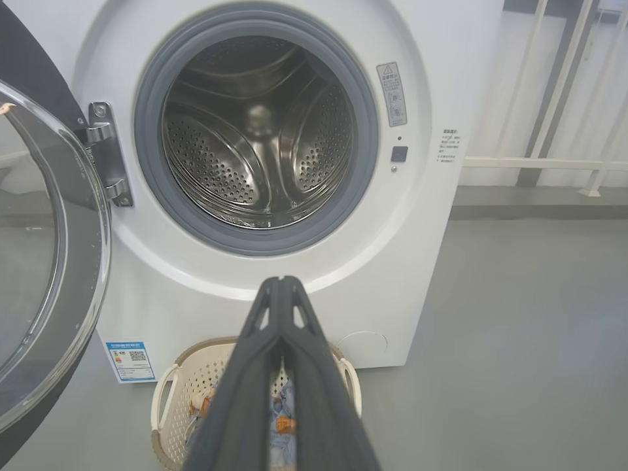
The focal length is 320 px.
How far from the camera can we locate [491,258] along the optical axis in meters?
1.107

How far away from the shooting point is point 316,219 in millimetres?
498

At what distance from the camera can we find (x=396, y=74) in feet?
1.331

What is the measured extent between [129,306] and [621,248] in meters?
1.585

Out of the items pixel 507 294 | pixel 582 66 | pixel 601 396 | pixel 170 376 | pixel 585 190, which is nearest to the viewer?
pixel 170 376

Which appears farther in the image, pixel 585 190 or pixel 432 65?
pixel 585 190

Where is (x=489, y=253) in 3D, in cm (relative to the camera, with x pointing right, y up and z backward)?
(59.2, -6.2, -113.1)

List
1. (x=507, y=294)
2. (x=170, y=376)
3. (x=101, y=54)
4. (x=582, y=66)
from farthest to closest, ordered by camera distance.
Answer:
(x=582, y=66) > (x=507, y=294) > (x=170, y=376) > (x=101, y=54)

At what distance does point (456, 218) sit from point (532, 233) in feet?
0.904

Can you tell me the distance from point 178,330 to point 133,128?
0.331m

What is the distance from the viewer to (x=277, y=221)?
50.6cm

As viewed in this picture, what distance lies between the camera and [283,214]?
0.504m

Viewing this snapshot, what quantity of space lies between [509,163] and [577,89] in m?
0.357

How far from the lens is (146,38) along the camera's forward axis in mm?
339

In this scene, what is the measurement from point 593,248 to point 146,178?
1462 mm

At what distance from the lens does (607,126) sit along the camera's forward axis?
52.10 inches

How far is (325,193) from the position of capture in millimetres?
493

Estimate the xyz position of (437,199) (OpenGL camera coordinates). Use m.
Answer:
(0.181, 0.053, -0.485)

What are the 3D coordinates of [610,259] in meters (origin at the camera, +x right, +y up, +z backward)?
(1.011, -0.082, -1.139)

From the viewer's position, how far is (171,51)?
1.145 ft

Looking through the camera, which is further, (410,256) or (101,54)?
(410,256)

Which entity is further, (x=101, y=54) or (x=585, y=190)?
(x=585, y=190)

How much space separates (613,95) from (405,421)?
4.847 feet
